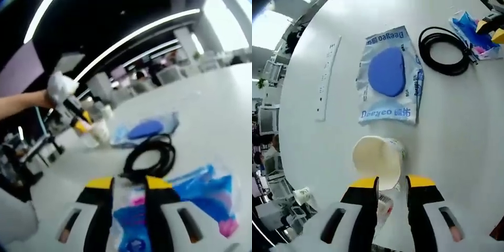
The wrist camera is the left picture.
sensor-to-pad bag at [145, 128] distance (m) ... 0.32
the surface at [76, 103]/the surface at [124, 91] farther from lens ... surface at [124, 91]
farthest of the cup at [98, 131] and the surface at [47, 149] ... surface at [47, 149]
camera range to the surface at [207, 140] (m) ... 0.17
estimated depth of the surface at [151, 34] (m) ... 3.66
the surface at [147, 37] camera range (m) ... 3.76
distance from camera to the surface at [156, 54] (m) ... 4.17
